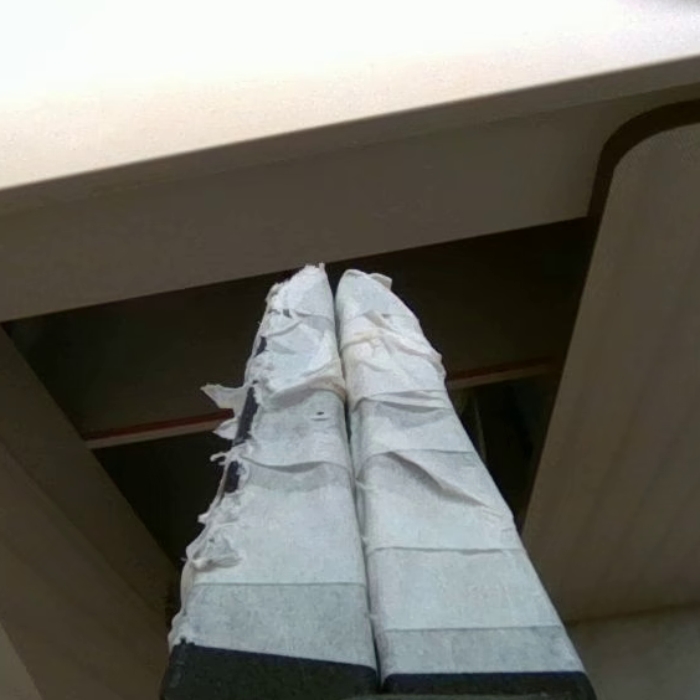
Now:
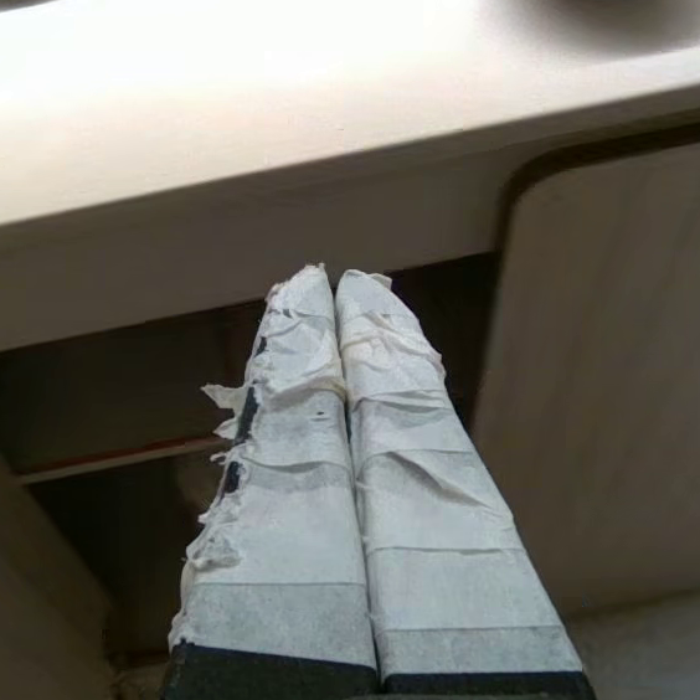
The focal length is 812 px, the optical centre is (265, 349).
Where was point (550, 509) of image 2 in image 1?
[631, 498]
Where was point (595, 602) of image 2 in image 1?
[676, 600]
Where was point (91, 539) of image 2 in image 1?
[155, 507]
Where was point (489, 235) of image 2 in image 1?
[586, 198]
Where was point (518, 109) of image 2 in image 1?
[623, 58]
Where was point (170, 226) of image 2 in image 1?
[244, 181]
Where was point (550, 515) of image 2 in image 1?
[630, 504]
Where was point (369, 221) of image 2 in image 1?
[453, 181]
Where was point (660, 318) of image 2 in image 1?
out of view
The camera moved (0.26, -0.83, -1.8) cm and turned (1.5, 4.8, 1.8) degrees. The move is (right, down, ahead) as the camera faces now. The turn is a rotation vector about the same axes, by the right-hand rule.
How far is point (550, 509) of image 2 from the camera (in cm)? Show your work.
Same point in image 1: (631, 498)
Lens distortion: small
Corrected for the turn = (631, 498) rotated by (-1.5, -4.8, -1.8) degrees = (558, 505)
Shift in x = 558 - 550 = 8 px, too small to triangulate
Depth by eye ≈ 80.1 cm
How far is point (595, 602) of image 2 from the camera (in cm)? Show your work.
Same point in image 1: (676, 600)
Lens distortion: small
Corrected for the turn = (676, 600) rotated by (-1.5, -4.8, -1.8) degrees = (604, 602)
Shift in x = 604 - 595 = 9 px, too small to triangulate
Depth by eye ≈ 110.0 cm
